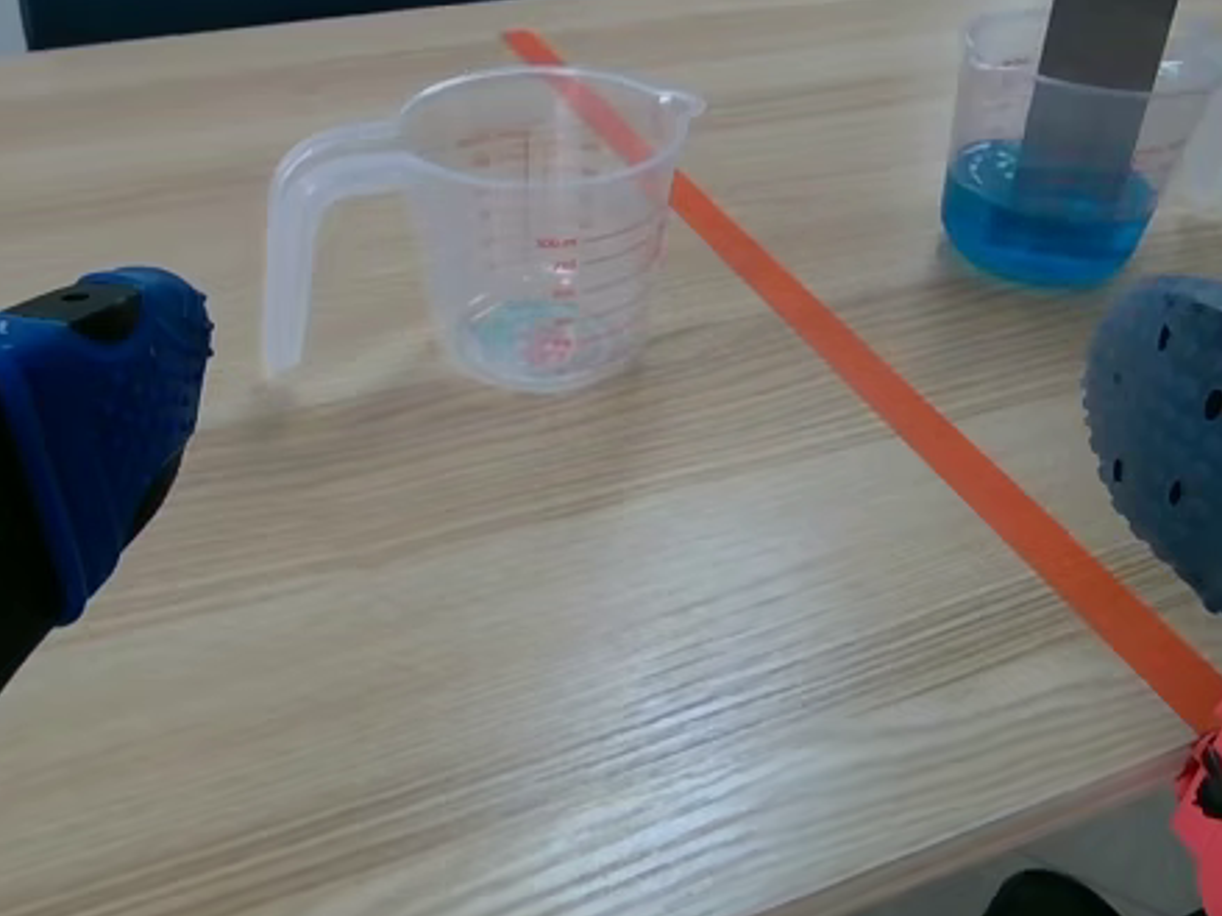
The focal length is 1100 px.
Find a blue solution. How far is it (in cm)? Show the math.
Pixel: (1064, 235)
Opposite edges: (945, 193), (1136, 243)
Size in pixels = √((1136 - 945)² + (243 - 193)²) = 197 px
Actual size ≈ 7.3 cm
Depth = focal length · actual size / size in pixels = 1100 · 7.3 / 197 = 40.8 cm
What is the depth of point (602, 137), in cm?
37.5
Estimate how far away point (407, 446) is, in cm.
34.4
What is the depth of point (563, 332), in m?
0.352
